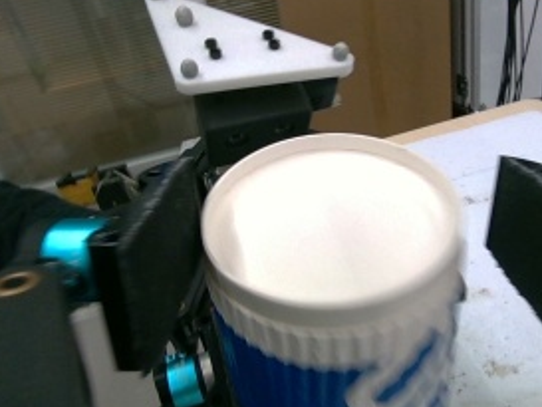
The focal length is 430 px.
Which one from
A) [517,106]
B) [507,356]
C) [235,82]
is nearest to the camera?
[235,82]

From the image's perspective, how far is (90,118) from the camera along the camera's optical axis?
2422mm

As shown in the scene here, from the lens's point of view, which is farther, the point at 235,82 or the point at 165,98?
the point at 165,98

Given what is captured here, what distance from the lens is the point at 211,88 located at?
14.1 cm

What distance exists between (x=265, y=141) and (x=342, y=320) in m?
0.10

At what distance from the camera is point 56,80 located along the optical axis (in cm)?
230.7

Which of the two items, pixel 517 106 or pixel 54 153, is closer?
pixel 517 106

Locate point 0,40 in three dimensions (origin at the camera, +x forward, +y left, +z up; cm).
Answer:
(218.8, 128.3, 77.9)

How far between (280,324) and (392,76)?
2033 mm

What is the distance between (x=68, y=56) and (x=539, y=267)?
2542mm

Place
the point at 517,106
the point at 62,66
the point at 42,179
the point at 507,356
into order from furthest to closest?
the point at 42,179 → the point at 62,66 → the point at 517,106 → the point at 507,356

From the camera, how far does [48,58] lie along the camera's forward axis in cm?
225.3

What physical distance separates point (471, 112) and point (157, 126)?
1.69m

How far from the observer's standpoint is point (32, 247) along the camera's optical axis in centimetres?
8.7

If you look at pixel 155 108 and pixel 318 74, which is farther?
pixel 155 108

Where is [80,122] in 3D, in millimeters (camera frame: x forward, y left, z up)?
(2420, 1016, 437)

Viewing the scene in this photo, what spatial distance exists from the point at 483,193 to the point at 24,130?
8.164 feet

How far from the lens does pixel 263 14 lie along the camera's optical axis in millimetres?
2118

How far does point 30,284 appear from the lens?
0.236ft

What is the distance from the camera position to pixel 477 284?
0.34m

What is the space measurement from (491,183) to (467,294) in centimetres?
19.5

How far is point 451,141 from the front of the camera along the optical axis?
0.60 metres

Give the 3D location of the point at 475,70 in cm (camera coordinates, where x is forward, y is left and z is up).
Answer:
(191.8, -94.7, 61.7)
